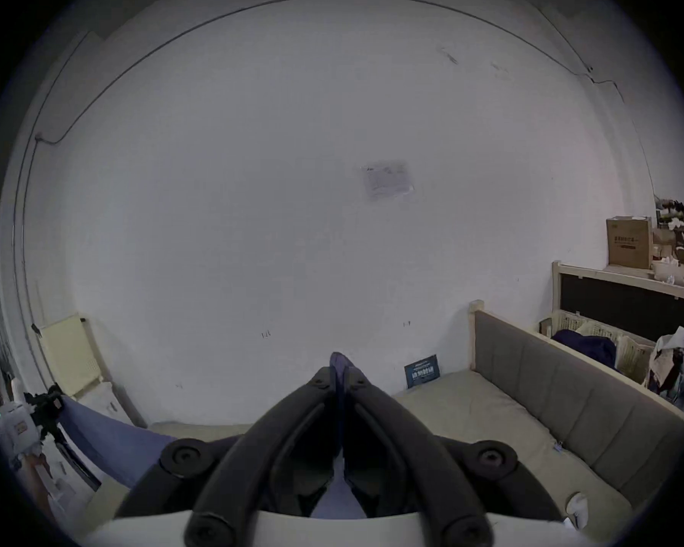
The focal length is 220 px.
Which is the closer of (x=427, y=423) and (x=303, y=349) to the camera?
(x=427, y=423)

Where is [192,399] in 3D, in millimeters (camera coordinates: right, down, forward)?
(-813, 680, 863)

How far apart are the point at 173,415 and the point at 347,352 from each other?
1.181 metres

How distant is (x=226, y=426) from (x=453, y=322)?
51.07 inches

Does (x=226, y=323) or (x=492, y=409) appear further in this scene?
(x=226, y=323)

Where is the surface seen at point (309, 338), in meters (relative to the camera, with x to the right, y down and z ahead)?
(-0.135, 0.272, 0.882)

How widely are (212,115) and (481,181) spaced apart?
4.461 ft

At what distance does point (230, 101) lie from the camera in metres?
0.732

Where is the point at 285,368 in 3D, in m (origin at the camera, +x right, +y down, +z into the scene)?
(-0.253, 0.425, 0.885)

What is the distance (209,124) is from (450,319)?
1.478 metres

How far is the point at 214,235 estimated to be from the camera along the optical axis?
0.803 meters

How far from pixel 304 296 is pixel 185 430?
109.7 centimetres

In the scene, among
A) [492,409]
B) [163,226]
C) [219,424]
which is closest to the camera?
[492,409]

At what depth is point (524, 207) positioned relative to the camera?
91.3cm

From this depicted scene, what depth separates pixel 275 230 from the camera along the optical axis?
0.826 m

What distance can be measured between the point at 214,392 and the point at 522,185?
202.5cm

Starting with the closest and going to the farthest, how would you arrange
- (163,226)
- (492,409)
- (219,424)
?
(492,409) < (163,226) < (219,424)

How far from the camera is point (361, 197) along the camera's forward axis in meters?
0.843

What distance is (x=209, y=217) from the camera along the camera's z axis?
0.792m

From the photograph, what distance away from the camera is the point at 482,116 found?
0.842 meters

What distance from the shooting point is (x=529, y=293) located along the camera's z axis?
973 mm

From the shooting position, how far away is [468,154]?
858 mm
